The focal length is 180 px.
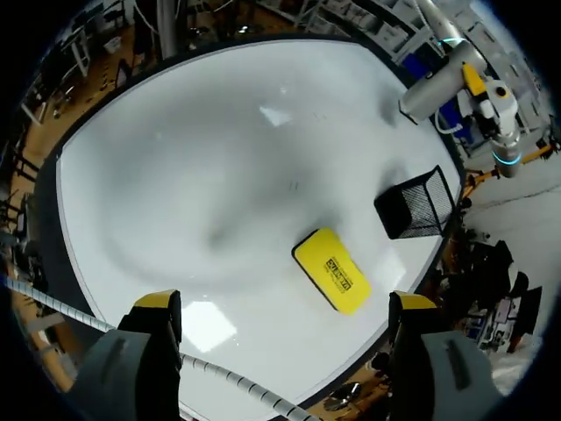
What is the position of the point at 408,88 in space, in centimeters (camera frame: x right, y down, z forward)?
(40.8, -41.7, 39.8)

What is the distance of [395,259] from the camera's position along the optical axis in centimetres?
25.3

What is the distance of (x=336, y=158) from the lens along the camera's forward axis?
0.251 meters

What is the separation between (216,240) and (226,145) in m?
0.117

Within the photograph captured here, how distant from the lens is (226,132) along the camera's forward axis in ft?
0.703

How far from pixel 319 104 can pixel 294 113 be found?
55mm

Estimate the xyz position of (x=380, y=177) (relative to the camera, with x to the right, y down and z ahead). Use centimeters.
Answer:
(15.7, -6.1, 27.1)

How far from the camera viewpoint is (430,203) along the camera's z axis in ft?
0.536

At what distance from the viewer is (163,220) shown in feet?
0.582

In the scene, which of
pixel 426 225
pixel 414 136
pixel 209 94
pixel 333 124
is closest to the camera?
pixel 426 225

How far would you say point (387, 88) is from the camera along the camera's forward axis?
349mm

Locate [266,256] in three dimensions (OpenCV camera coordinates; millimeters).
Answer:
(-22, 47, 203)

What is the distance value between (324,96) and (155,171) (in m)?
0.290

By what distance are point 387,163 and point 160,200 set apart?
13.67 inches

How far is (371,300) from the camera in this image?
23.0cm

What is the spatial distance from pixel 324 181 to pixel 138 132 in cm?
27.6

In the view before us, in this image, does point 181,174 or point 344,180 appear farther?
point 344,180

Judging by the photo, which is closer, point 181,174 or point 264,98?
point 181,174

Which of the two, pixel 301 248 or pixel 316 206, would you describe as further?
pixel 316 206

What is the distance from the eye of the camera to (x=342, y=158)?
0.834 feet

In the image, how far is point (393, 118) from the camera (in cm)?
31.9

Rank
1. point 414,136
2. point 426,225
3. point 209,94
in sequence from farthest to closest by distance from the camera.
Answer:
point 414,136 → point 209,94 → point 426,225

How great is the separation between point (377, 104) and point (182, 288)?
1.537 ft
